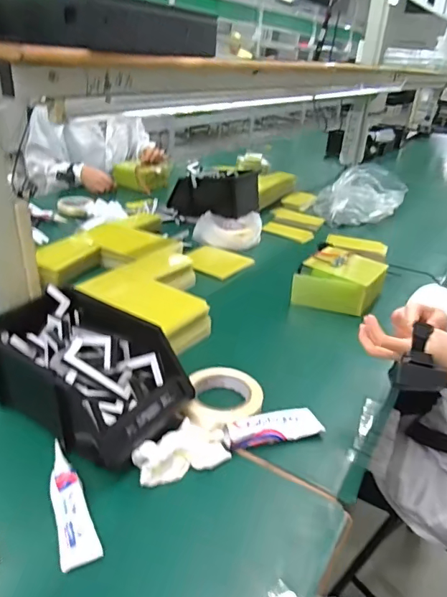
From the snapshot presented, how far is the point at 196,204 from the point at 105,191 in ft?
1.411

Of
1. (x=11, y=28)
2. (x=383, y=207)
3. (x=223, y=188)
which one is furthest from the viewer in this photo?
(x=383, y=207)

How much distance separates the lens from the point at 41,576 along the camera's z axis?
0.474 metres

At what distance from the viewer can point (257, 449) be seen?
1.917 feet

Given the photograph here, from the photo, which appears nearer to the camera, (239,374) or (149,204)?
(239,374)

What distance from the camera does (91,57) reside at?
0.632m

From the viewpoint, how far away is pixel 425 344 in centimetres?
59.7

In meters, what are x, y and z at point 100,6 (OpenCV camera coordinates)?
(-0.162, -0.383, 0.595)

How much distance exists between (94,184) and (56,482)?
1.239 metres

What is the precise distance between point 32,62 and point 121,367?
402mm

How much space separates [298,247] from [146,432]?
855mm

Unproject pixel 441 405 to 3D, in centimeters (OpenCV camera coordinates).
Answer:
(38.3, 18.8, 79.8)

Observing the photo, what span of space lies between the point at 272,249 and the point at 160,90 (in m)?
0.634

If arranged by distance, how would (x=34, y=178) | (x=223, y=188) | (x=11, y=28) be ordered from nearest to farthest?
(x=11, y=28), (x=223, y=188), (x=34, y=178)

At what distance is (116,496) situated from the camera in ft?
1.727

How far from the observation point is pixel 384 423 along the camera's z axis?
0.644 metres

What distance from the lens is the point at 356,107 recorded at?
1.938 metres

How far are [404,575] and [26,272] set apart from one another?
1181 millimetres

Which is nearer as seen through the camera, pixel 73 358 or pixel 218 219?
pixel 73 358

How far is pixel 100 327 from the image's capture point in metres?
0.694

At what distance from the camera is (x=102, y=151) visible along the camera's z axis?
1662 mm

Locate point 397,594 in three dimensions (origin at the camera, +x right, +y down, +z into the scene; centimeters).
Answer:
(45.0, 76.3, 118.2)

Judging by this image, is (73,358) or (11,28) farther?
(11,28)
